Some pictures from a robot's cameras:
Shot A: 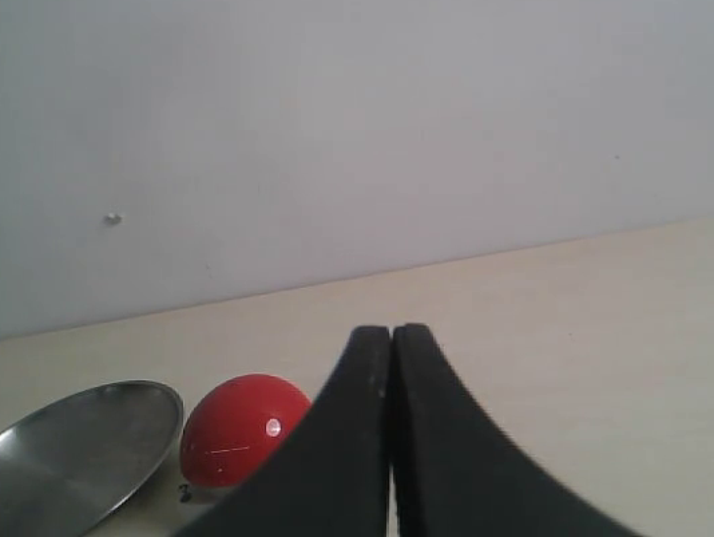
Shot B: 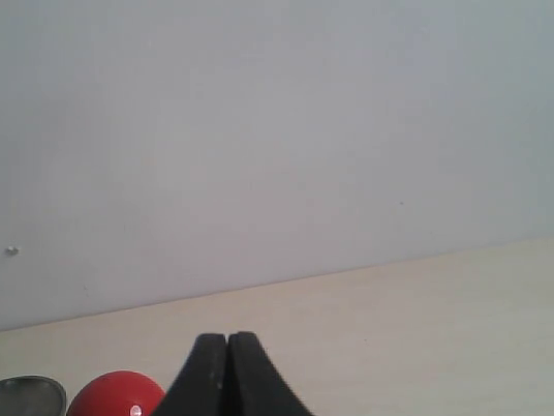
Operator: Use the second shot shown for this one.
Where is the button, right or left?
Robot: Left.
